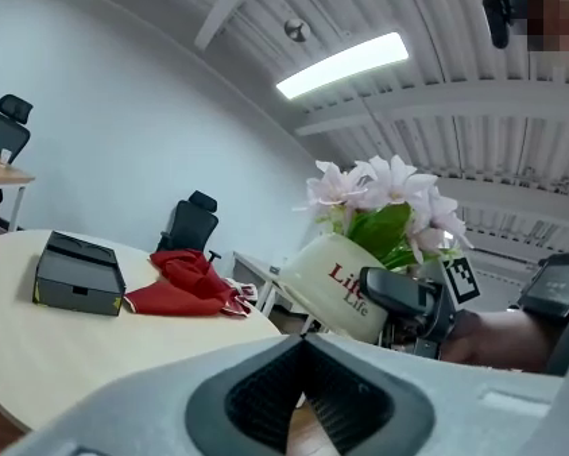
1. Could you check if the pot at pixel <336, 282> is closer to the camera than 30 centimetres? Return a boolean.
true
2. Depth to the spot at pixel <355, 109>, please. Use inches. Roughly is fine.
Somewhere near 83 inches.
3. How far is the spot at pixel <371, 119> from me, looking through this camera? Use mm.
It's about 2008 millimetres away.
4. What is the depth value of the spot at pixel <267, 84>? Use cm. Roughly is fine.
Roughly 248 centimetres.
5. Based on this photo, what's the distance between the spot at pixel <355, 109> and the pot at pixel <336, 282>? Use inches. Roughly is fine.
It's about 100 inches.
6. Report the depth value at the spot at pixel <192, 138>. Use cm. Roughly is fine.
Maybe 220 centimetres.
